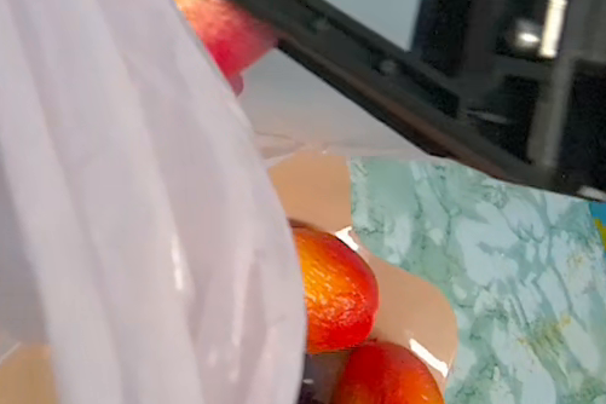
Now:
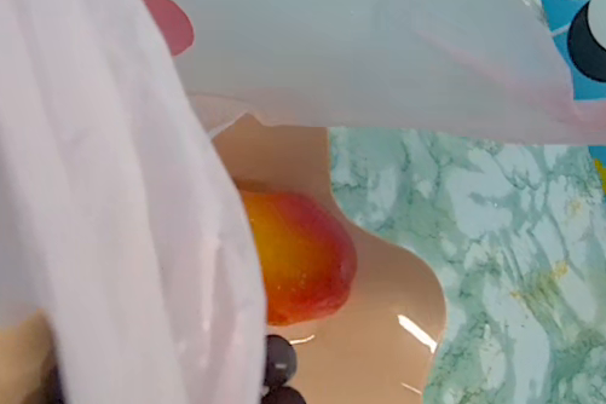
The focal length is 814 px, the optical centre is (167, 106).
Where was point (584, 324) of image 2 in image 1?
[588, 373]
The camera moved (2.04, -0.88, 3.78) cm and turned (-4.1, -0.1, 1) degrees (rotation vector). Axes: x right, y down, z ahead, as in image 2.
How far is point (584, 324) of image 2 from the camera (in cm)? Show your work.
In image 1: (588, 373)
Lens distortion: small, but non-square pixels can throw off triangulation
Estimated depth ~ 57.9 cm
